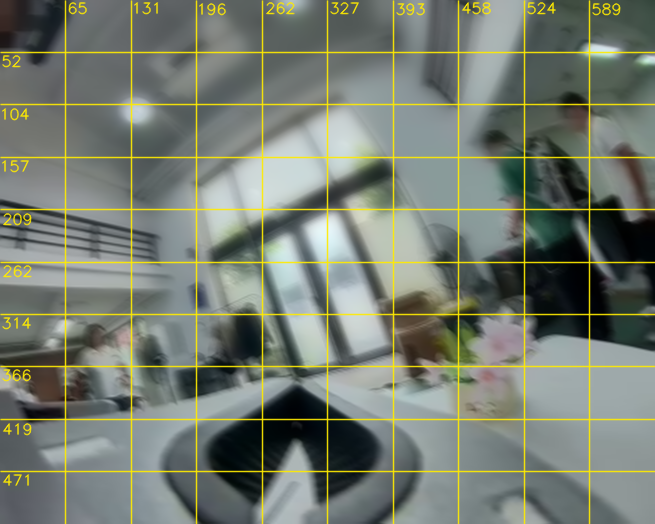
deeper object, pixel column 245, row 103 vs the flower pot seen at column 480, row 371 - pixel column 245, row 103
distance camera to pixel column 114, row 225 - 2.8 metres
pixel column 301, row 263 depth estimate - 3.2 metres
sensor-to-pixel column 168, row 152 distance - 3.7 metres
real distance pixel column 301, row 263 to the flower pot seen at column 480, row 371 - 3.1 metres
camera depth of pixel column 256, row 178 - 3.7 metres
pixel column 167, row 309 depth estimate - 3.4 metres
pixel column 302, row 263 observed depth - 3.2 metres
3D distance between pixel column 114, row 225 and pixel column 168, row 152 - 2.1 metres
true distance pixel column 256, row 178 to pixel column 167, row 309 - 3.1 metres
